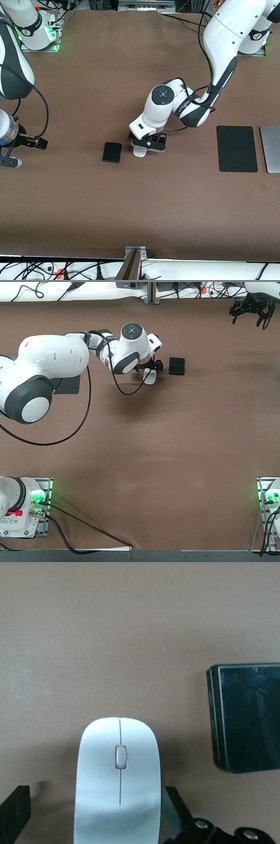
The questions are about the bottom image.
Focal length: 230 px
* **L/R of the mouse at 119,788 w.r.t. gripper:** right
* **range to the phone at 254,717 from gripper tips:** 12.8cm
